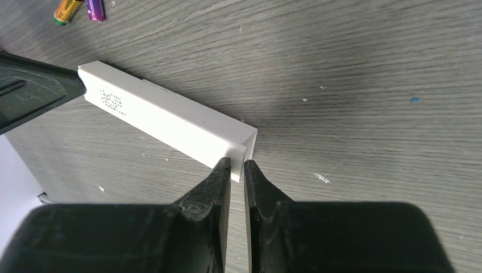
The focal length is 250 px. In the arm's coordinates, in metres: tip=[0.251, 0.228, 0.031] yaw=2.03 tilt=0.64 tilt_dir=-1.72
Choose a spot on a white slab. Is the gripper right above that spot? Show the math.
White slab: at (211, 136)
Going straight down, the gripper lands at: (255, 147)
Offset right in the image ≈ -0.015 m
Offset up in the image ≈ 0.016 m
Image right, in the arm's axes = (cos(yaw), sin(yaw)) = (cos(2.03), sin(2.03)) = (-0.443, 0.896)
Image up, in the arm's axes = (-sin(yaw), cos(yaw)) = (-0.896, -0.443)
Move = offset right · image right + offset up · image up = -0.015 · (-0.443, 0.896) + 0.016 · (-0.896, -0.443) = (-0.008, -0.021) m
Goal = tip + move = (0.251, 0.228) + (-0.008, -0.021) = (0.243, 0.207) m
Length of the move = √((-0.008)² + (-0.021)²) = 0.022 m
Lined up (within 0.02 m)? 0.022 ≥ 0.02, so no
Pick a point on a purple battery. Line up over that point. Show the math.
Purple battery: at (96, 12)
Going straight down, the gripper lands at: (255, 147)
Offset right in the image ≈ -0.124 m
Offset up in the image ≈ 0.078 m
Image right, in the arm's axes = (cos(yaw), sin(yaw)) = (cos(2.03), sin(2.03)) = (-0.443, 0.896)
Image up, in the arm's axes = (-sin(yaw), cos(yaw)) = (-0.896, -0.443)
Move = offset right · image right + offset up · image up = -0.124 · (-0.443, 0.896) + 0.078 · (-0.896, -0.443) = (-0.015, -0.146) m
Goal = tip + move = (0.251, 0.228) + (-0.015, -0.146) = (0.236, 0.082) m
Length of the move = √((-0.015)² + (-0.146)²) = 0.147 m
Lined up before moving (within 0.02 m)? 0.147 ≥ 0.02, so no
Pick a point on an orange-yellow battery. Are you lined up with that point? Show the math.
Orange-yellow battery: at (67, 14)
Going straight down, the gripper lands at: (255, 147)
Offset right in the image ≈ -0.162 m
Offset up in the image ≈ 0.076 m
Image right, in the arm's axes = (cos(yaw), sin(yaw)) = (cos(2.03), sin(2.03)) = (-0.443, 0.896)
Image up, in the arm's axes = (-sin(yaw), cos(yaw)) = (-0.896, -0.443)
Move = offset right · image right + offset up · image up = -0.162 · (-0.443, 0.896) + 0.076 · (-0.896, -0.443) = (0.004, -0.179) m
Goal = tip + move = (0.251, 0.228) + (0.004, -0.179) = (0.255, 0.049) m
Length of the move = √(0.004² + (-0.179)²) = 0.179 m
Lined up (within 0.02 m)? 0.179 ≥ 0.02, so no
